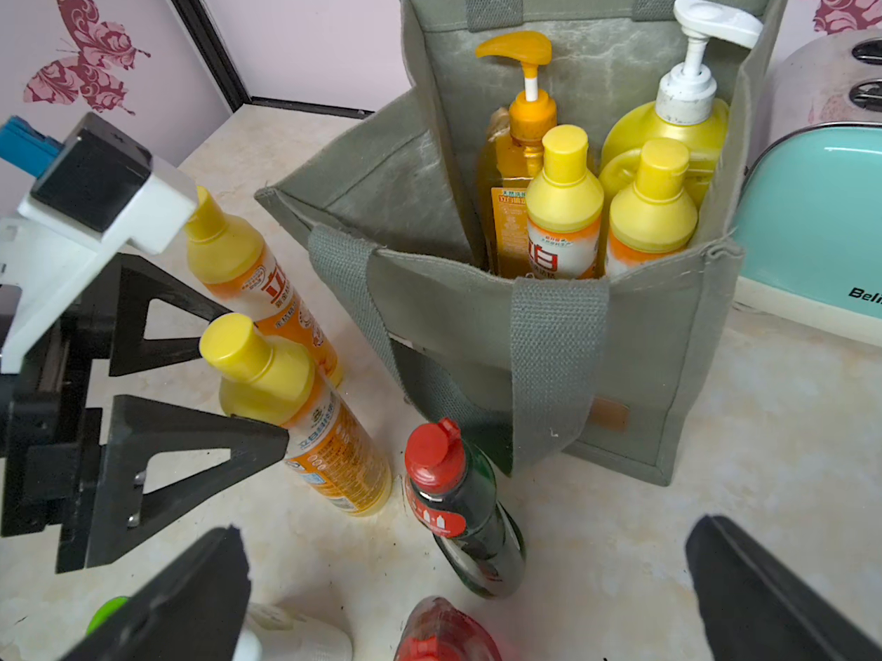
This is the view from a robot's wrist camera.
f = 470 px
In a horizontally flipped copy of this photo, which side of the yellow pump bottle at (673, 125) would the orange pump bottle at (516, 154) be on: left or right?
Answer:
right
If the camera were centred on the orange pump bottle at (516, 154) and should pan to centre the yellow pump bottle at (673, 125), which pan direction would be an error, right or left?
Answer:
left
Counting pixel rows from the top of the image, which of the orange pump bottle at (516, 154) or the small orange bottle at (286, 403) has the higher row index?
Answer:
the small orange bottle
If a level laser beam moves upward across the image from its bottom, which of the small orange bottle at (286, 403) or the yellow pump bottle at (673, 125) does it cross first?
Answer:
the small orange bottle
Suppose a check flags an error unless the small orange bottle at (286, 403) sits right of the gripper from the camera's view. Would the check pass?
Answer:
no
